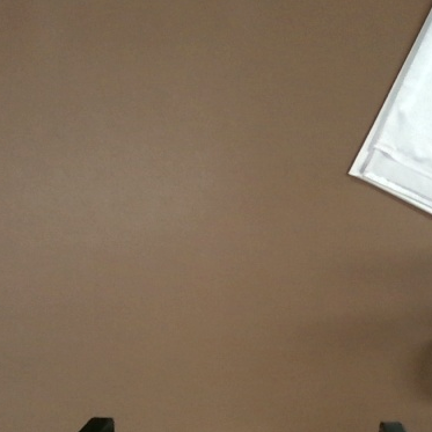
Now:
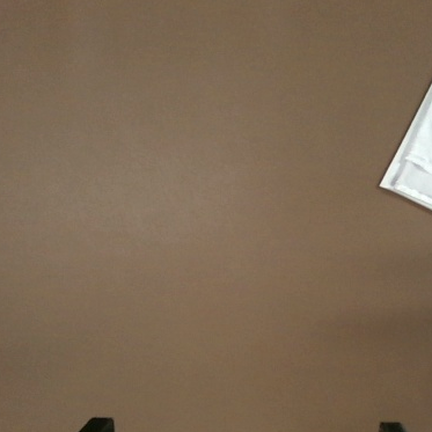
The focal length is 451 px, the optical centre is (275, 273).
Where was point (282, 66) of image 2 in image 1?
[252, 53]
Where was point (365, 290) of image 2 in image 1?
[335, 276]
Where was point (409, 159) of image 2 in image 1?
[377, 147]
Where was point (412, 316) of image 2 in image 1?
[381, 302]
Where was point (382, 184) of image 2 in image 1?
[351, 172]
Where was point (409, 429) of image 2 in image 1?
[378, 412]
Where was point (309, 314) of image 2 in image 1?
[280, 300]
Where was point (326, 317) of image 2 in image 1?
[296, 304]
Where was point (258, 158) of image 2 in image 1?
[229, 144]
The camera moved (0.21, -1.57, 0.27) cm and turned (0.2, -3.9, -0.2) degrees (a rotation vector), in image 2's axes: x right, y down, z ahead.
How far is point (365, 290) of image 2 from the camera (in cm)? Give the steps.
Match in image 1: (335, 276)
Lens distortion: small
Corrected for the turn = (335, 276) rotated by (-0.2, 3.9, 0.2) degrees = (367, 278)
Parallax in y = 278 - 290 = -12 px
Pixels from centre = 278 - 273 = 5 px
Depth = (focal length * move down - pixels from centre * move ahead) / parallax = (451 * (-1.57) - 5 * 0.27) / (-12) = (-708.07 - 1.35) / (-12) = -709.42 / (-12) = 59.1 cm
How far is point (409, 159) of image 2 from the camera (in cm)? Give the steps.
Match in image 1: (377, 147)
Lens distortion: small
Corrected for the turn = (377, 147) rotated by (-0.2, 3.9, 0.2) degrees = (410, 147)
Parallax in y = 147 - 159 = -12 px
Pixels from centre = 147 - 273 = -126 px
Depth = (focal length * move down - pixels from centre * move ahead) / parallax = (451 * (-1.57) - (-126) * 0.27) / (-12) = (-708.07 - (-34.02)) / (-12) = -674.05 / (-12) = 56.2 cm
